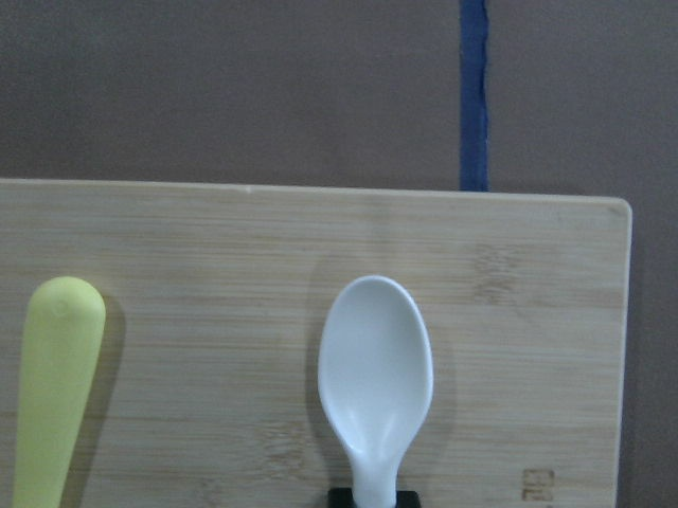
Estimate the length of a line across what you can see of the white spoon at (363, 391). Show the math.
True size ≈ 3.3 cm
Opposite edges: (319, 391), (431, 391)
Size in pixels = 431 - 319 = 112 px
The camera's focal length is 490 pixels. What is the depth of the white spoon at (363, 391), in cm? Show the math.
Distance from the camera = focal length * true size / size in pixels = 490 * 3.3 / 112 = 14.4 cm
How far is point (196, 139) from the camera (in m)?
0.166
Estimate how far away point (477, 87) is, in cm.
16.6
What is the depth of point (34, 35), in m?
0.165
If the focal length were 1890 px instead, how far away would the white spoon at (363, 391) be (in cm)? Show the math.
Distance from the camera = focal length * true size / size in pixels = 1890 * 3.3 / 112 = 55.7 cm
